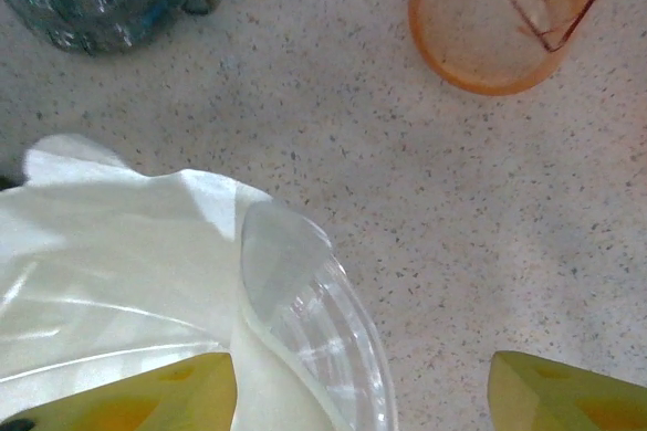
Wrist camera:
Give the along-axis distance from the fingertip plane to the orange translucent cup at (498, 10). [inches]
Looks like 9.6 in.
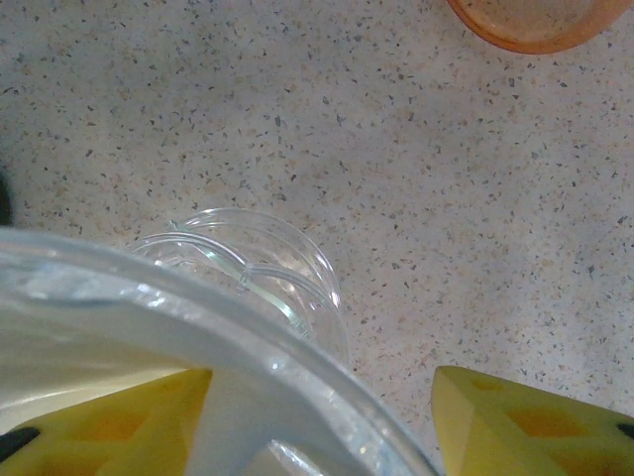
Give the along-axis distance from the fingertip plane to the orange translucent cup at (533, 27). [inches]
Looks like 6.3 in.
